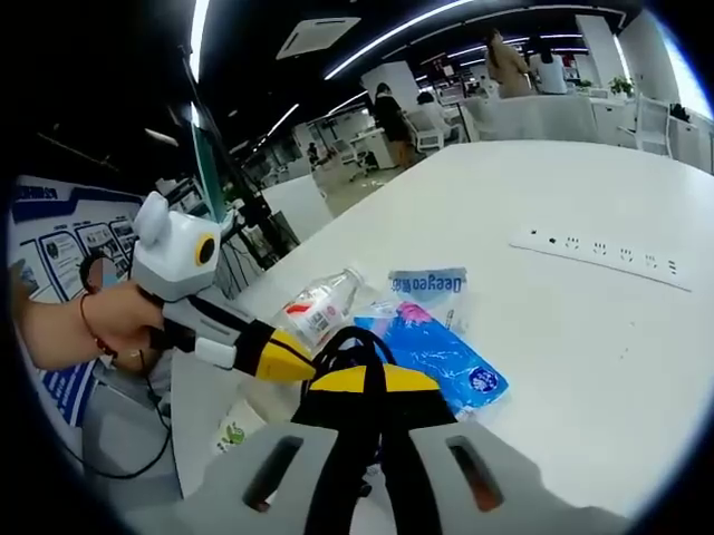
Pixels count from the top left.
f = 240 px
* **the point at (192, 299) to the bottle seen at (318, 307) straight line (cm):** 13.9
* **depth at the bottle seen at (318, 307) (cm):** 25.8
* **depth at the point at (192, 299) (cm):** 15.9
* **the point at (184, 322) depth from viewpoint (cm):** 13.2
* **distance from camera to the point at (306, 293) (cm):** 27.4
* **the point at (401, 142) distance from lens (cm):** 318.7
